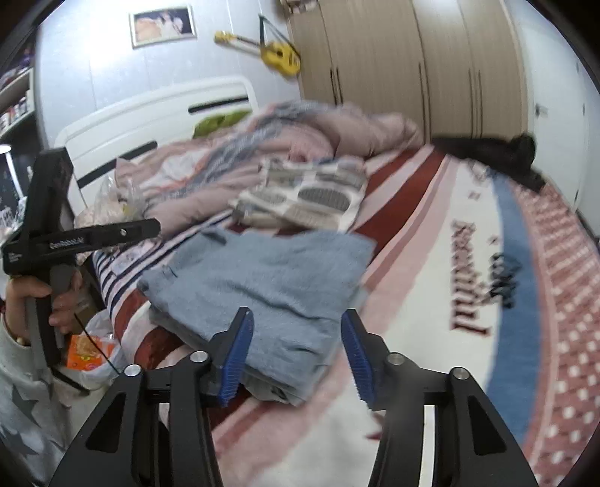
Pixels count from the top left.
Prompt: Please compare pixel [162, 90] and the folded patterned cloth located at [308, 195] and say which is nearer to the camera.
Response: The folded patterned cloth located at [308, 195], I think.

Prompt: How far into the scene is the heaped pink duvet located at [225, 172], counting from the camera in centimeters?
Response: Roughly 74.0 centimeters from the viewpoint.

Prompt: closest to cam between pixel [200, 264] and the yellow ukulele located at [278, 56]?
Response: Pixel [200, 264] is closer.

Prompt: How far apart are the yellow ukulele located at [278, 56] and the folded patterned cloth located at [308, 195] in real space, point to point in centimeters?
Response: Roughly 201.4 centimeters in a straight line.

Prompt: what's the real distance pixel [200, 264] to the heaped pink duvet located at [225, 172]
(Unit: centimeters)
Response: It's about 52.9 centimeters.

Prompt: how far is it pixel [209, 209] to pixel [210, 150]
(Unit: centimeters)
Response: 36.3 centimeters

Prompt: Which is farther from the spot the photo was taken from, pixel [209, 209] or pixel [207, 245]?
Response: Pixel [209, 209] is farther.

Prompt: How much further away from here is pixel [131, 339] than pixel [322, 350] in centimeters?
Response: Pixel [131, 339] is 13.5 centimeters farther back.

